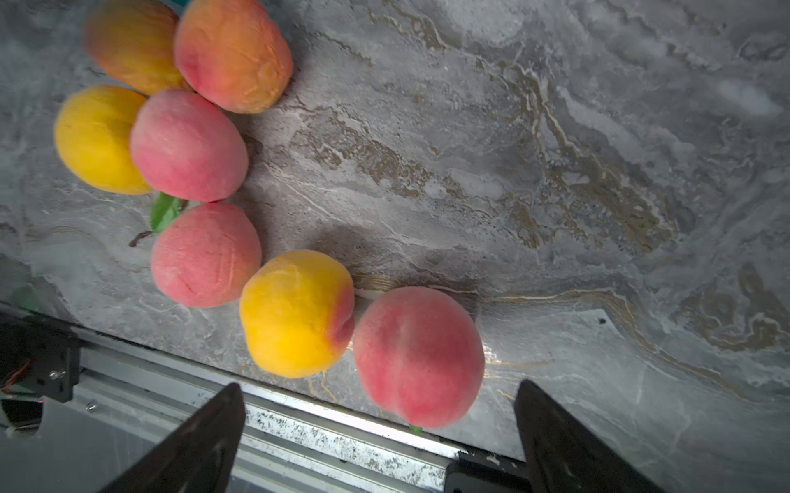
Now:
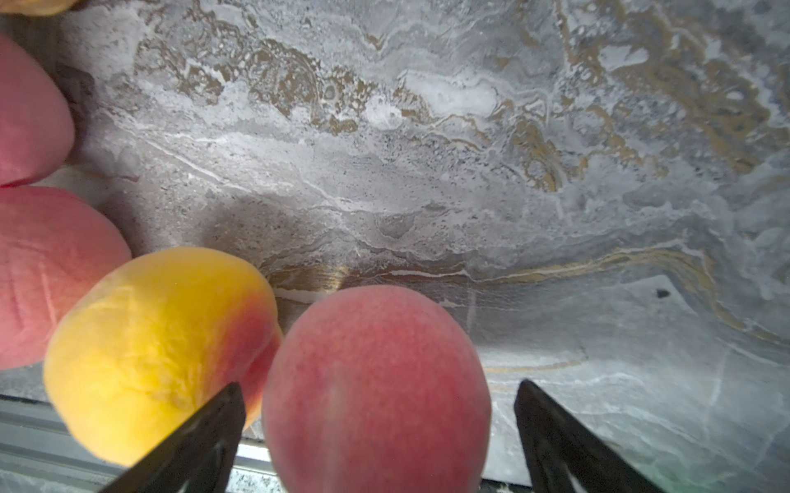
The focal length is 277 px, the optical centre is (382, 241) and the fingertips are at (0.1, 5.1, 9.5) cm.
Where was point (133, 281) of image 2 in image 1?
[294, 262]
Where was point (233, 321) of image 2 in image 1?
[340, 294]
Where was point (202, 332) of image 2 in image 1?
[328, 295]
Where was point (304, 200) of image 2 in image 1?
[379, 232]
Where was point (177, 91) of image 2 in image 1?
[313, 159]
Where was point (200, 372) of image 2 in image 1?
[326, 316]
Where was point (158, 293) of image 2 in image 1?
[308, 270]
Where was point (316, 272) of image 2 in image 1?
[379, 279]
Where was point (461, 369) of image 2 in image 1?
[472, 345]
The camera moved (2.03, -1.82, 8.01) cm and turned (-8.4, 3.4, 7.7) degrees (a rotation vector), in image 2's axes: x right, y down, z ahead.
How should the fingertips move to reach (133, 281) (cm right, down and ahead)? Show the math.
Match in image 1: (294, 262)
Lens distortion: small
With the camera's turn undone = (294, 262) rotated by (8.4, -3.4, -7.7) degrees = (277, 234)
Parallax in x = 277 - 133 = 144 px
Pixels from centre = 277 - 382 = -105 px
Depth = (focal length * move right - pixels from centre * move ahead) / parallax = (277 * 2.03 - (-105) * 8.01) / 144 = (562.31 - (-841.05)) / 144 = 1403.36 / 144 = 9.7 cm
Right of the camera = (x - centre x) * depth / focal length = (133 - 382) * 9.7 / 277 = -8.7 cm
Down from the camera = (y - centre y) * depth / focal length = (281 - 241) * 9.7 / 277 = 1.4 cm
From the fingertips = (right, down, depth) - fingertips = (-8.7, 1.4, 9.7) - (0.1, 5.1, 9.5) = (-8.8, -3.7, 0.2) cm
Between the fingers? no
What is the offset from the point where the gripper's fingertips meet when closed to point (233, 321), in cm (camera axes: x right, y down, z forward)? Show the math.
Match in image 1: (340, 294)
Lens distortion: small
With the camera's turn undone = (340, 294) rotated by (8.4, -3.4, -7.7) degrees = (329, 259)
Parallax in x = 329 - 233 = 96 px
Pixels from centre = 329 - 382 = -53 px
Depth = (focal length * move right - pixels from centre * move ahead) / parallax = (277 * 2.03 - (-53) * 8.01) / 96 = (562.31 - (-424.53)) / 96 = 986.84 / 96 = 10.3 cm
Right of the camera ~ -5.6 cm
Down from the camera ~ 2.8 cm
From the fingertips = (right, down, depth) - fingertips = (-5.6, 2.8, 10.3) - (0.1, 5.1, 9.5) = (-5.7, -2.3, 0.8) cm
Between the fingers? no
